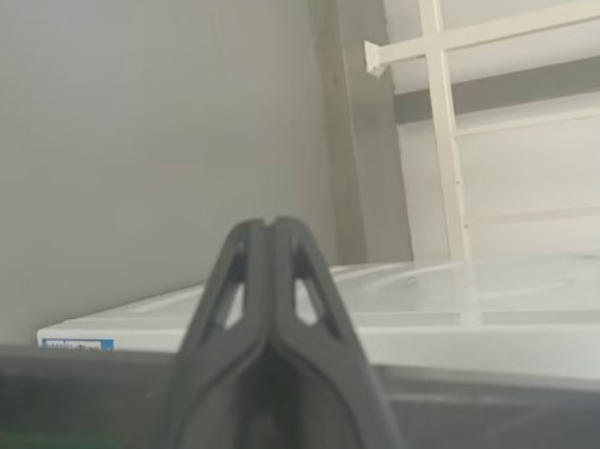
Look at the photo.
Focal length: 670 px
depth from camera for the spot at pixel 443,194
It's 976 millimetres away.
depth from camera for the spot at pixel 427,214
It's 1032 millimetres away.
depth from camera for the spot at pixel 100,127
It's 784 millimetres away.
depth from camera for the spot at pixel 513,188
It's 1002 millimetres away.
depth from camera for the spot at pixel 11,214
It's 679 millimetres away.
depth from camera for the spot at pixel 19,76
It's 690 millimetres away.
